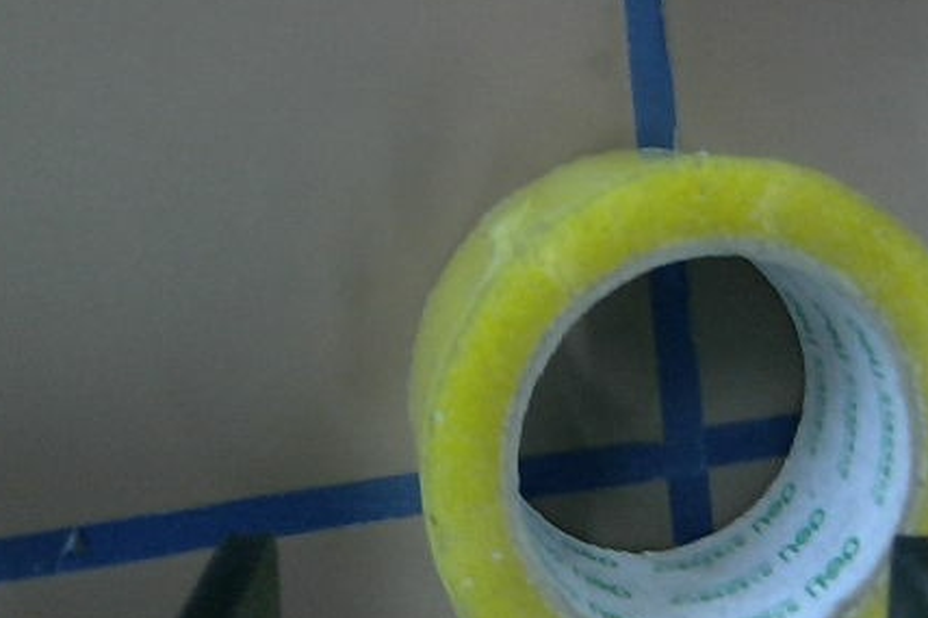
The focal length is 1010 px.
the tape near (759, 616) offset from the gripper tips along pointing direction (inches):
1.8
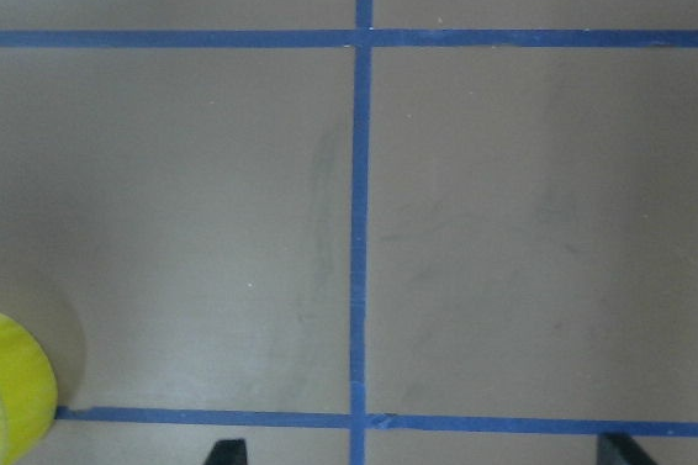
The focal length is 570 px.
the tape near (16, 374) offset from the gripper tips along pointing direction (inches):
7.0
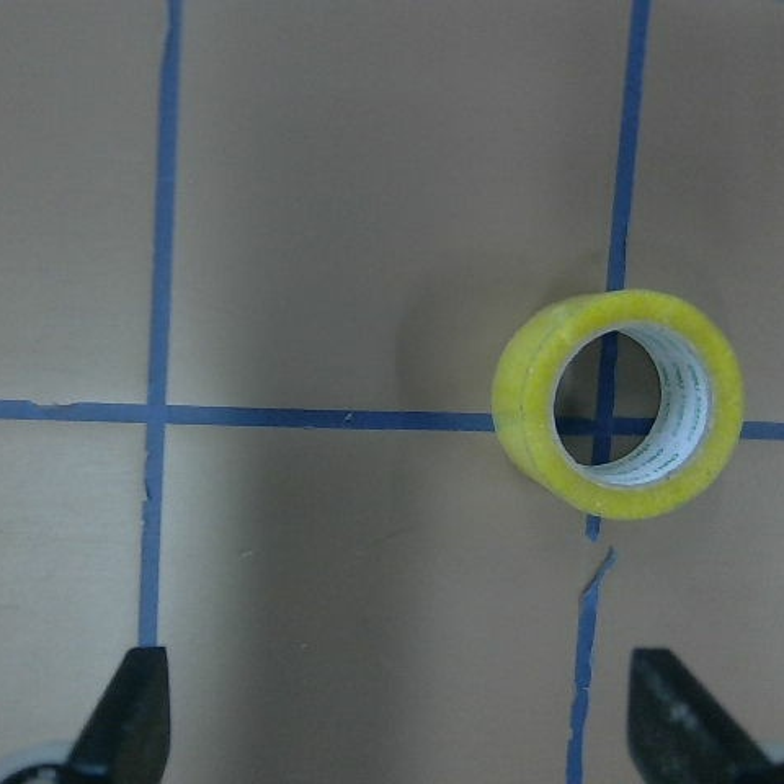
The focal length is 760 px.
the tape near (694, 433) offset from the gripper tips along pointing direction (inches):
8.6
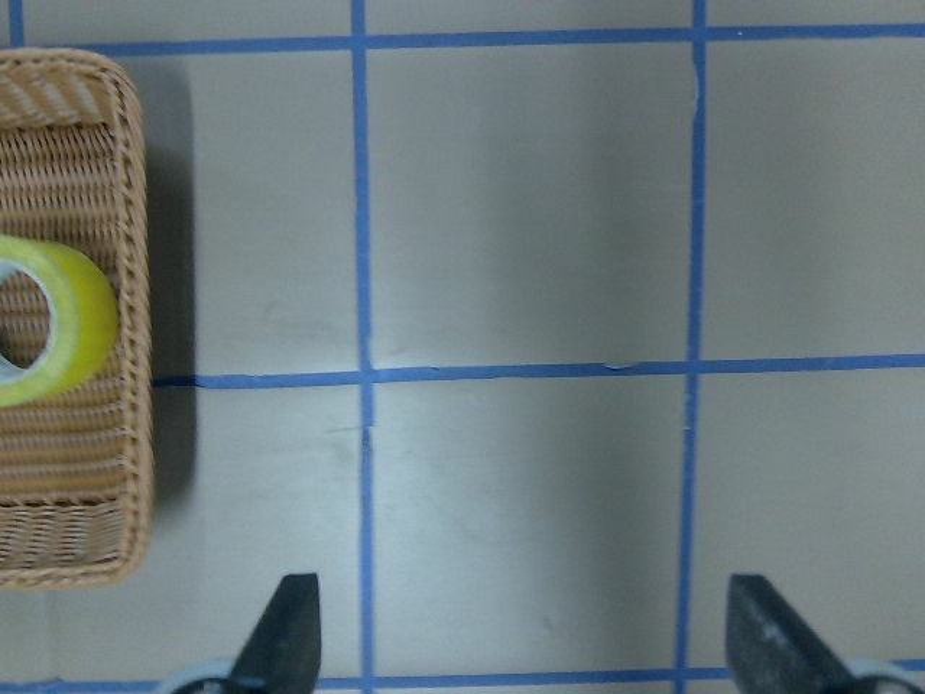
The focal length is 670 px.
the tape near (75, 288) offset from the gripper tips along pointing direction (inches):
11.0
